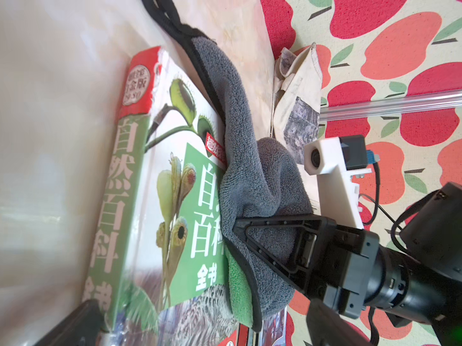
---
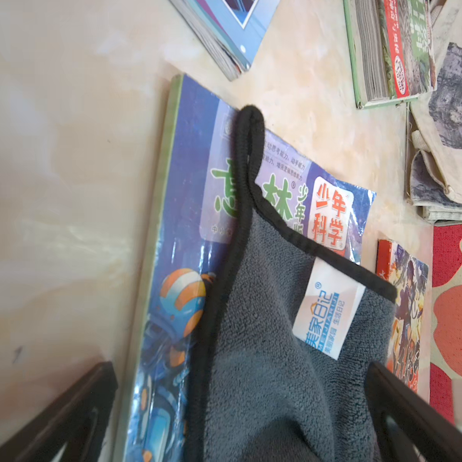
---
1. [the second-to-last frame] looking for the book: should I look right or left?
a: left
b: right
a: left
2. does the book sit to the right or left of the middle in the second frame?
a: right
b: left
a: right
